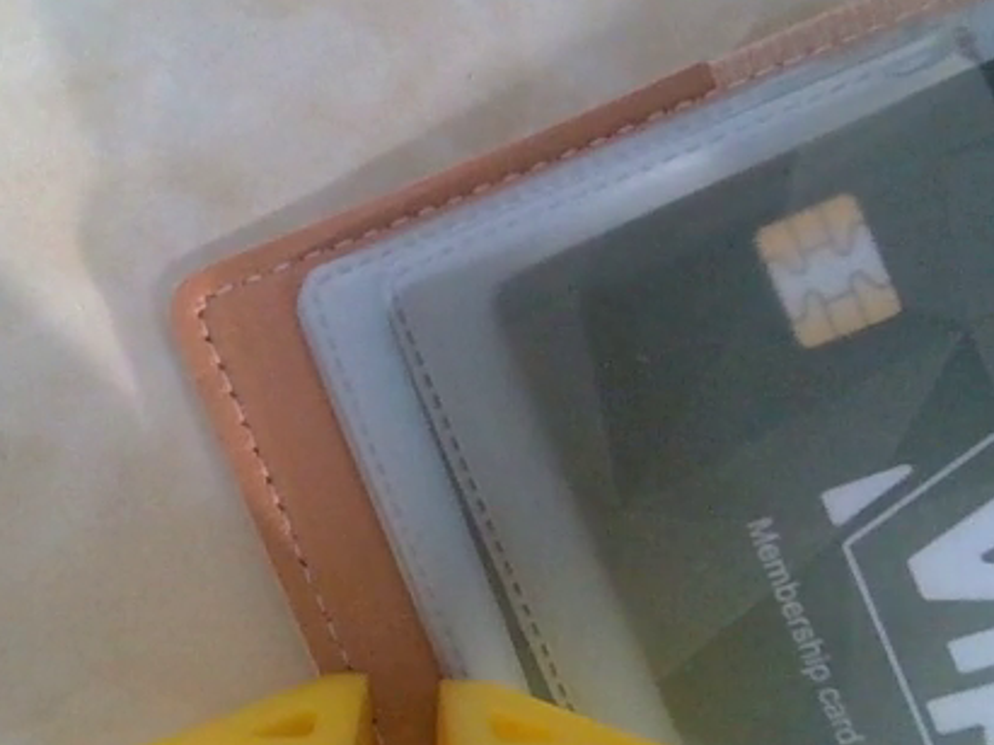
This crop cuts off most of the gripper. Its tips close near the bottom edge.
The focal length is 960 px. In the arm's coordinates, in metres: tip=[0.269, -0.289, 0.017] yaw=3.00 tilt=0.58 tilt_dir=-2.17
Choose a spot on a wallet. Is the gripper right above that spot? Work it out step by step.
Wallet: pixel (738, 417)
Going straight down, the gripper lands at: (405, 725)
Error right in the image ~ 0.028 m
Error up in the image ~ 0.030 m
Image right, in the arm's axes = (cos(yaw), sin(yaw)) = (cos(3.00), sin(3.00)) = (-0.990, 0.141)
Image up, in the arm's axes = (-sin(yaw), cos(yaw)) = (-0.141, -0.990)
Move = error right * image right + error up * image up = 0.028 * (-0.990, 0.141) + 0.030 * (-0.141, -0.990) = (-0.032, -0.026) m
Target = tip + move = (0.269, -0.289) + (-0.032, -0.026) = (0.237, -0.315) m
Length of the move = sqrt((-0.032)**2 + (-0.026)**2) = 0.041 m
Lined up (within 0.02 m)? 0.041 >= 0.02, so no
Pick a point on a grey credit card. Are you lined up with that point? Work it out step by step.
Grey credit card: pixel (883, 484)
Going straight down, the gripper lands at: (405, 725)
Error right in the image ~ 0.041 m
Error up in the image ~ 0.024 m
Image right, in the arm's axes = (cos(yaw), sin(yaw)) = (cos(3.00), sin(3.00)) = (-0.990, 0.141)
Image up, in the arm's axes = (-sin(yaw), cos(yaw)) = (-0.141, -0.990)
Move = error right * image right + error up * image up = 0.041 * (-0.990, 0.141) + 0.024 * (-0.141, -0.990) = (-0.044, -0.018) m
Target = tip + move = (0.269, -0.289) + (-0.044, -0.018) = (0.225, -0.307) m
Length of the move = sqrt((-0.044)**2 + (-0.018)**2) = 0.048 m
Lined up (within 0.02 m)? 0.048 >= 0.02, so no
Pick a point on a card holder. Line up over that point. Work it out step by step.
Card holder: pixel (395, 436)
Going straight down, the gripper lands at: (405, 725)
Error right in the image ~ -0.003 m
Error up in the image ~ 0.028 m
Image right, in the arm's axes = (cos(yaw), sin(yaw)) = (cos(3.00), sin(3.00)) = (-0.990, 0.141)
Image up, in the arm's axes = (-sin(yaw), cos(yaw)) = (-0.141, -0.990)
Move = error right * image right + error up * image up = -0.003 * (-0.990, 0.141) + 0.028 * (-0.141, -0.990) = (-0.001, -0.028) m
Target = tip + move = (0.269, -0.289) + (-0.001, -0.028) = (0.268, -0.317) m
Length of the move = sqrt((-0.001)**2 + (-0.028)**2) = 0.028 m
Lined up before the move (within 0.02 m)? 0.028 >= 0.02, so no
